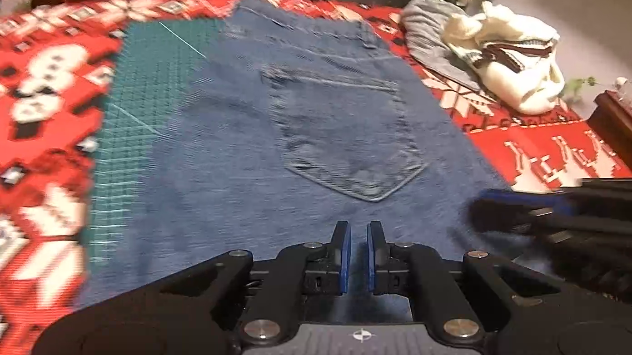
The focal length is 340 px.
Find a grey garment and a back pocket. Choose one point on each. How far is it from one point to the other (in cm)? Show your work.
Grey garment: at (425, 17), depth ≈ 43.8 cm
Back pocket: at (344, 132), depth ≈ 23.9 cm
Gap across the image ≈ 19.9 cm
Depth gap = 43.8 − 23.9 = 19.9 cm
Distance = √(gap across the image² + depth gap²) = √(19.9² + 19.9²) = 28.1 cm
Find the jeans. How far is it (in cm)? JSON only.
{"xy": [301, 126], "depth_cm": 22.9}
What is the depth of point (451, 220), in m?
0.209
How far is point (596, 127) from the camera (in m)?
0.747
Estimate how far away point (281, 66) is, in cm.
26.1
